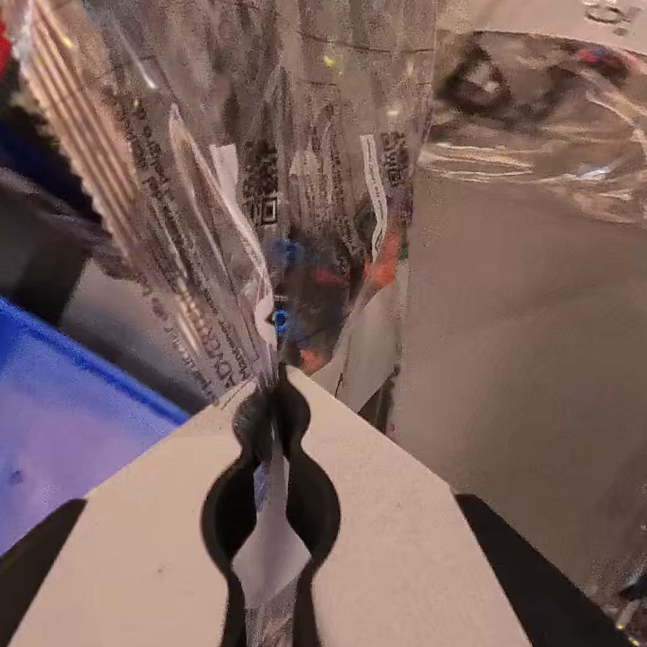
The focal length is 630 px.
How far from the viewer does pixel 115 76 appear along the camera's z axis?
0.322 feet

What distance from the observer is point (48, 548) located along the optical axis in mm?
78

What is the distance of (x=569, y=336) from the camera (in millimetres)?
392

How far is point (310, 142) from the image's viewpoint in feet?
0.406

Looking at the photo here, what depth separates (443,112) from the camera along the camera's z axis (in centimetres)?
44.7

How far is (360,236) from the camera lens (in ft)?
0.449

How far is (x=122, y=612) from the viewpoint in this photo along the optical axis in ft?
0.226

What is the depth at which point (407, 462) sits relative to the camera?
0.101 m
